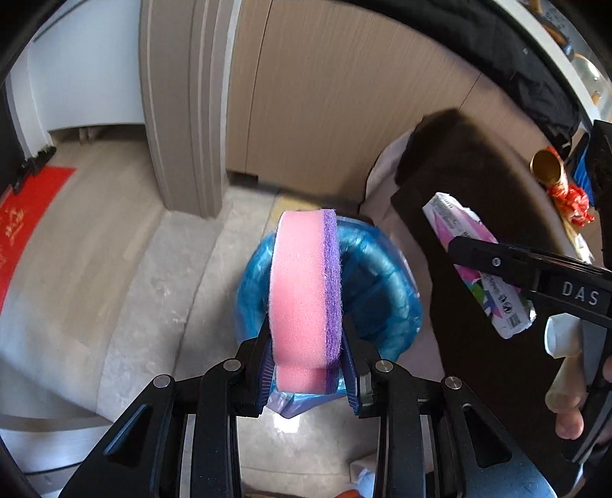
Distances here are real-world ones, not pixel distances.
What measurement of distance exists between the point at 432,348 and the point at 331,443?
32.9 cm

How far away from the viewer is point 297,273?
0.093 m

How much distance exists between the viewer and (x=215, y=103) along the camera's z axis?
0.362 m

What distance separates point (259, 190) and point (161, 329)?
1.664 feet

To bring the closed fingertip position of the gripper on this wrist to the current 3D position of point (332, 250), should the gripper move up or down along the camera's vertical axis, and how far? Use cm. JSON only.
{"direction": "up", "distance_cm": 3.8}

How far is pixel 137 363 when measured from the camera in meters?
0.391

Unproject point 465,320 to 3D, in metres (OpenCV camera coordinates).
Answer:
(0.214, 0.083, 0.259)

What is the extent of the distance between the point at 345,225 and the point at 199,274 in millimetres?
391

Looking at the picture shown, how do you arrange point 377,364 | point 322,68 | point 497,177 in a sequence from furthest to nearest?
point 322,68, point 497,177, point 377,364

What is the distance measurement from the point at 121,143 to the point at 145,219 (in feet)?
1.725

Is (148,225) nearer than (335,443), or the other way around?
(335,443)

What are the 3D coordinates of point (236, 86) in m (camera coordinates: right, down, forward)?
(-0.157, -0.381, 0.402)

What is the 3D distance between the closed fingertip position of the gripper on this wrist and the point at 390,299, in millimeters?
222

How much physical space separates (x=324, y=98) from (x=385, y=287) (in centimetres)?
39.9

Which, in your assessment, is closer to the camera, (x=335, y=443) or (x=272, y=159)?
(x=335, y=443)

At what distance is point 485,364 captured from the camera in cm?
21.2

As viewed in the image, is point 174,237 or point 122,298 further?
point 174,237

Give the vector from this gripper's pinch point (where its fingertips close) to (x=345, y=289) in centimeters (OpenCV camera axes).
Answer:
(6.4, 1.5, 25.6)

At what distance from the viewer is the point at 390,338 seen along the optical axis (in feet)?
0.916

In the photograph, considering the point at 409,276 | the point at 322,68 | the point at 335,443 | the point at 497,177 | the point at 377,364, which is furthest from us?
the point at 335,443

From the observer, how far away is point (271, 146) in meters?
0.546

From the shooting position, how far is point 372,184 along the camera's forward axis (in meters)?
0.476

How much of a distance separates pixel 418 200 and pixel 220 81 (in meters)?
0.424

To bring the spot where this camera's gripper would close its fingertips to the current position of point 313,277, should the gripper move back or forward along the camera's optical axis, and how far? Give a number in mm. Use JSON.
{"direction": "back", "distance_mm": 39}

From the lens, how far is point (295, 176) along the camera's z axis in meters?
0.623

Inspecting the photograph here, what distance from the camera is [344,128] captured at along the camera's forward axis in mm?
474

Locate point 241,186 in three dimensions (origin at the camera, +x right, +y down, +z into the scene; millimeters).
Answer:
(-212, -235, 722)
